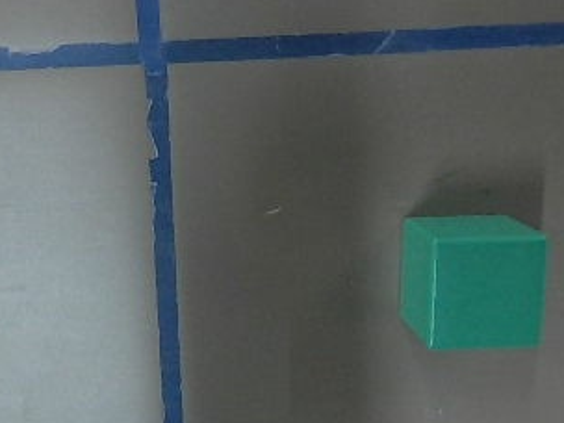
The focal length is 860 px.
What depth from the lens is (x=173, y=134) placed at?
39.4 centimetres

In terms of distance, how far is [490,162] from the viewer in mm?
415

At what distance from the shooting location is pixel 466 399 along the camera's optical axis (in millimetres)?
437

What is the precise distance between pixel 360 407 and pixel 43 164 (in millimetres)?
196

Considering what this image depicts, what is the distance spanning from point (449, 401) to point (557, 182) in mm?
118

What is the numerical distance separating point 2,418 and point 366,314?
0.187 m

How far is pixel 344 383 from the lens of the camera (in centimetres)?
42.8

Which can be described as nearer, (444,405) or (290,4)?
(290,4)

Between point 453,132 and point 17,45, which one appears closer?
point 17,45

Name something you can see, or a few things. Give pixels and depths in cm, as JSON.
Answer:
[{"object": "green block", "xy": [474, 281], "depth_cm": 38.0}]

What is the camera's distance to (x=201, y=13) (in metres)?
0.386

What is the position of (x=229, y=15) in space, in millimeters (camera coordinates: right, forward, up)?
(-24, 388, 86)

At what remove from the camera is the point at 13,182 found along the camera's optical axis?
1.275 feet

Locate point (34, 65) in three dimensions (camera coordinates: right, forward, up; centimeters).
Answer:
(-11.0, 38.0, 6.5)

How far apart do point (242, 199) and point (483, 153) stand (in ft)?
0.374

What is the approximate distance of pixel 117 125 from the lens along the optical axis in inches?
15.36

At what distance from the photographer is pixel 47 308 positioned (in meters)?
0.402
